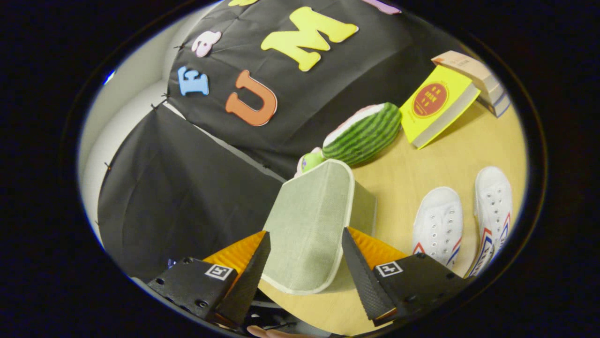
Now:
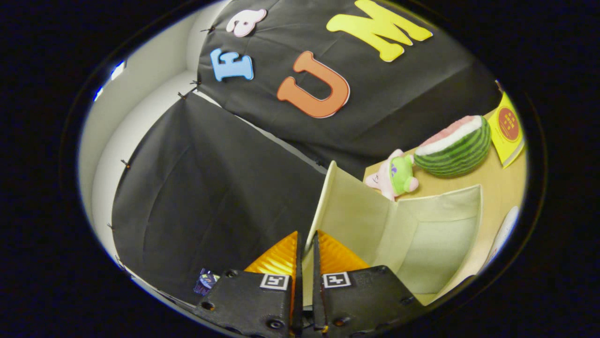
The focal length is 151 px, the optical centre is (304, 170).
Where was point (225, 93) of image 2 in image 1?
[188, 105]
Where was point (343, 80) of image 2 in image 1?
[271, 92]
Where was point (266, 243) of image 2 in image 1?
[224, 238]
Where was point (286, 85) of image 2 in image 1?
[231, 99]
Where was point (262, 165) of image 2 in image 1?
[215, 168]
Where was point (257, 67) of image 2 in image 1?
[211, 84]
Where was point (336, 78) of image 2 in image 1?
[266, 91]
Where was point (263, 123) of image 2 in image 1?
[216, 131]
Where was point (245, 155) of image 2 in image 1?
[202, 160]
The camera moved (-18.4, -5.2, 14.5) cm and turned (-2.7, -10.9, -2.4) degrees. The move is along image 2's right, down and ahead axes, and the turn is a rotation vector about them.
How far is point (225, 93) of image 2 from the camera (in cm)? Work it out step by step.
Match in image 1: (188, 105)
Lens distortion: too large to triangulate
Depth by eye ≈ 82.5 cm
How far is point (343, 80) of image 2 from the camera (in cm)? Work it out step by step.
Match in image 1: (271, 92)
Lens distortion: too large to triangulate
Depth by eye ≈ 50.2 cm
